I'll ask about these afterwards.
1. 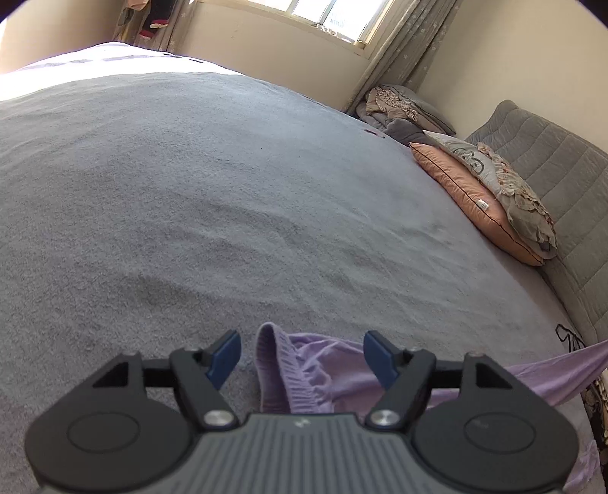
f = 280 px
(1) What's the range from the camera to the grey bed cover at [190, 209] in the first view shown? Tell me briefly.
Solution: It's about 263 mm away.
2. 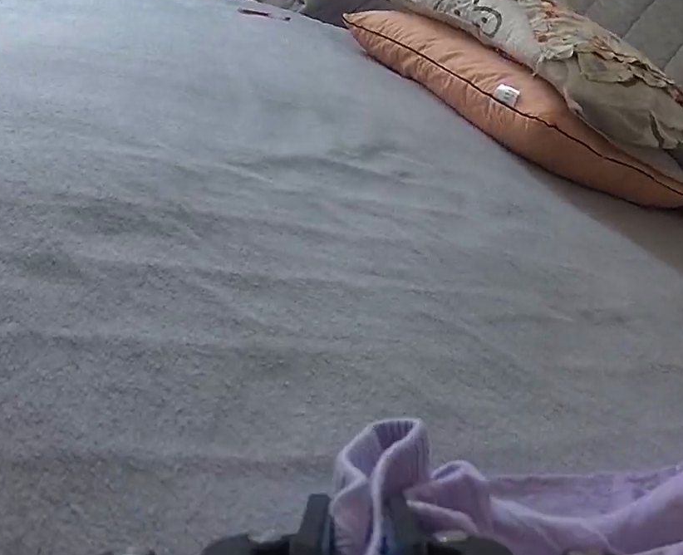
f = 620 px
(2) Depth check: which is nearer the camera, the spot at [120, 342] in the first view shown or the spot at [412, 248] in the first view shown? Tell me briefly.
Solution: The spot at [120, 342] in the first view shown is nearer the lens.
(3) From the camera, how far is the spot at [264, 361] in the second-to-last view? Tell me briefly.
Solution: Around 174 mm.
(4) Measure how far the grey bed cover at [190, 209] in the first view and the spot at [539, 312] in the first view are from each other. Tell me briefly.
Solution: The distance is about 803 mm.
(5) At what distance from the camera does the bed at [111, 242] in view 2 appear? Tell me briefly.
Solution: Depth: 297 mm.
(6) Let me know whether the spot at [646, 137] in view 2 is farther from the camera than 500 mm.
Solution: yes
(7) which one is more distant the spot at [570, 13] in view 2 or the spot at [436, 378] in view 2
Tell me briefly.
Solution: That's the spot at [570, 13] in view 2.
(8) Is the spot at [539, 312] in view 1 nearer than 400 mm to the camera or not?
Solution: no
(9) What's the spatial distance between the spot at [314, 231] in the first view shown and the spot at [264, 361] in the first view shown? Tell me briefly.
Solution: Roughly 190 mm.
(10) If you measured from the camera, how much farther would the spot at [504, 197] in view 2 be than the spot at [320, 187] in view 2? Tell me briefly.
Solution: Just about 161 mm.
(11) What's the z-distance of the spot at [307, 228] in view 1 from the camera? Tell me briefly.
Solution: 326 mm from the camera.
